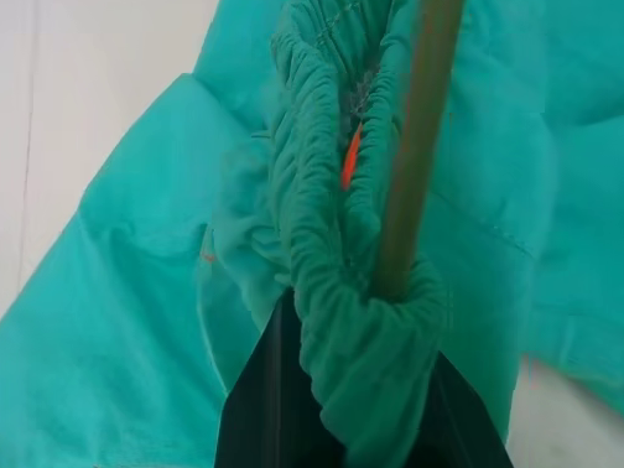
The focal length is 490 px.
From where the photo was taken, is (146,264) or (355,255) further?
(146,264)

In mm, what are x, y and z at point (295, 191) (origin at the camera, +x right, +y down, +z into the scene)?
(-2, -6, 70)

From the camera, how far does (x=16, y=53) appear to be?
26.3cm

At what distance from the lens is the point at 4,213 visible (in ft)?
0.75

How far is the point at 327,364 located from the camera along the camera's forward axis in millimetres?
59

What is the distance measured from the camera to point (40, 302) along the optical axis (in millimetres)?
171

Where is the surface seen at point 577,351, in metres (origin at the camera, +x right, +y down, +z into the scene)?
(0.071, 0.032, 0.132)

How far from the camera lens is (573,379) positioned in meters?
0.15

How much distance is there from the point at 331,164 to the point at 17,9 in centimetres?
29.4

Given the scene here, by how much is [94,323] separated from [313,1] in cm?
11.9

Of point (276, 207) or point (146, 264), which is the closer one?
point (276, 207)

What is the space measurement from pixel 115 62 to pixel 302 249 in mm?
207

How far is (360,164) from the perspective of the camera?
7.5 centimetres

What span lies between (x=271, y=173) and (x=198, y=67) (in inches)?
4.38

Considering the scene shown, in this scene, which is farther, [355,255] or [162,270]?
[162,270]

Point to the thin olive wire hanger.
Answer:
(414, 140)

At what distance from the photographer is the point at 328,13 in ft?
0.33

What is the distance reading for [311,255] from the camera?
64 mm
